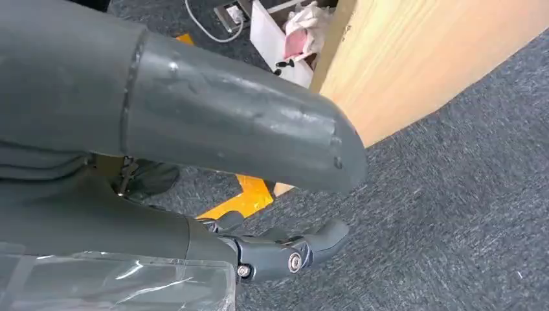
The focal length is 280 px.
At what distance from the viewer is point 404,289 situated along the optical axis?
0.67m

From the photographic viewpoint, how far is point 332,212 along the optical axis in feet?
2.31

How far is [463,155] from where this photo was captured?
78.3 cm

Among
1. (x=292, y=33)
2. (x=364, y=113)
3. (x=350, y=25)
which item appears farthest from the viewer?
(x=292, y=33)

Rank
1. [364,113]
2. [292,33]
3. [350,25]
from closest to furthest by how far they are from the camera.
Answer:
[350,25], [364,113], [292,33]

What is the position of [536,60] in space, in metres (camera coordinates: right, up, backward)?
(0.867, 0.322, -0.921)

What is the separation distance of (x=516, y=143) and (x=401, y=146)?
36.0 cm

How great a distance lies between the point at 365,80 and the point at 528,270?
78.4 centimetres

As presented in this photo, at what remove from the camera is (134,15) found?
0.82 meters

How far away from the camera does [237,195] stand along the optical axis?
0.69 metres

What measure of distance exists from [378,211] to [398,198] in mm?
67

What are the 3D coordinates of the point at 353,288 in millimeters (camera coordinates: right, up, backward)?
(186, -309, -658)

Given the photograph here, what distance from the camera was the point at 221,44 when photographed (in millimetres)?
819

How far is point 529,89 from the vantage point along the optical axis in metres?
0.88

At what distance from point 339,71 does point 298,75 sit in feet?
1.61

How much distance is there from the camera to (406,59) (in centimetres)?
28.0

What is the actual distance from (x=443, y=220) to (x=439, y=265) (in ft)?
0.38

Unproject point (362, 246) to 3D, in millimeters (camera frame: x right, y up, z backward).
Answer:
(217, -219, -687)

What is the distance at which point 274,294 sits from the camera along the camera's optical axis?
64.0cm

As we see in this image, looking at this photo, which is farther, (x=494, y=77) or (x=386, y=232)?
(x=494, y=77)

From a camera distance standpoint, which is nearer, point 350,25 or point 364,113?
point 350,25

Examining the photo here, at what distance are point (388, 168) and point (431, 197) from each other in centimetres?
13.5

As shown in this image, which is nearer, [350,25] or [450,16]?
[350,25]
